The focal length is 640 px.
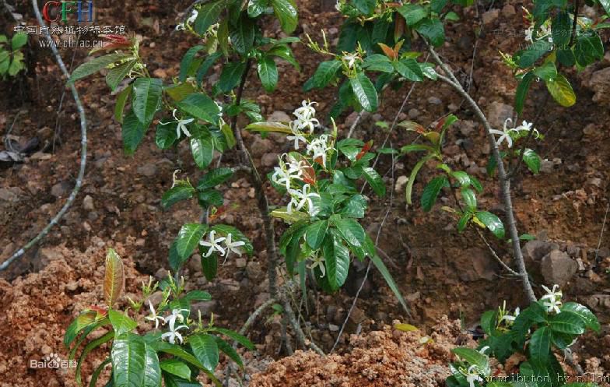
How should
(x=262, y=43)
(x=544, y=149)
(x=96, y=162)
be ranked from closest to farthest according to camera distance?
1. (x=262, y=43)
2. (x=544, y=149)
3. (x=96, y=162)

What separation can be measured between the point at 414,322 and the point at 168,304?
1010 mm

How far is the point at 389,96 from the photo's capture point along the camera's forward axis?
10.1 feet

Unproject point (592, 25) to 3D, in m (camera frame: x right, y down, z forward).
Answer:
(0.87, -0.51, 1.94)

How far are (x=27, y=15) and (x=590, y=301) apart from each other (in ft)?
11.9

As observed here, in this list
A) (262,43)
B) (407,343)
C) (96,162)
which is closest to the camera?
(262,43)

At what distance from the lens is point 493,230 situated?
1.94m

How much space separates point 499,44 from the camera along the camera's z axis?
3018 mm

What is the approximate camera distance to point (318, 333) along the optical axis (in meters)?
2.45

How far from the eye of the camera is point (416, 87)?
3055 millimetres

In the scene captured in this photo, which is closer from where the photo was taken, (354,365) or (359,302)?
(354,365)

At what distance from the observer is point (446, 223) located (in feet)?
8.41

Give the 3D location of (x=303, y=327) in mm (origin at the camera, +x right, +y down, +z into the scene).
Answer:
(-5, 523, 2484)

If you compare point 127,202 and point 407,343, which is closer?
point 407,343

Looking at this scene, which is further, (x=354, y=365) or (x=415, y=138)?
(x=415, y=138)

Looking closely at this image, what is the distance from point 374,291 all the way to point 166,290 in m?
1.02

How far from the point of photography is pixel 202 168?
1756mm

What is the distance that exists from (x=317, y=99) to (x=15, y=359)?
70.2 inches

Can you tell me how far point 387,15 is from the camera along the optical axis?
203 cm

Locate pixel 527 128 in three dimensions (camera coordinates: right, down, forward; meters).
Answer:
(0.71, -0.21, 2.03)

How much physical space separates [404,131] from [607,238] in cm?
99

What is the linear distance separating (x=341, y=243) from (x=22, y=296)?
1.61 meters

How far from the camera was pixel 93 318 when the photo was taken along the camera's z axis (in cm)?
154
